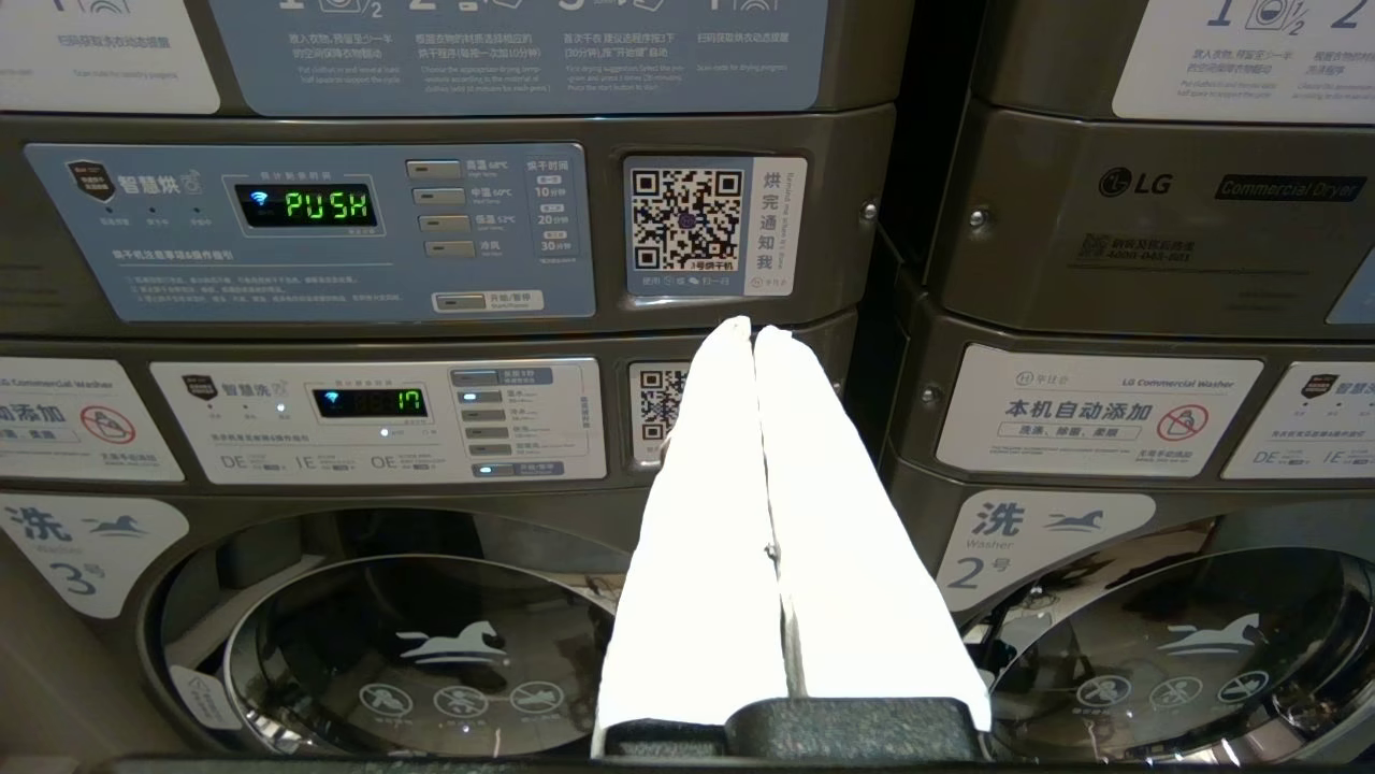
Could you tell me how long the control panels is in the real world?
Answer:
Approx. 11.2 inches
Need depth of the control panels from the camera.
Answer:
Approx. 15.0 inches
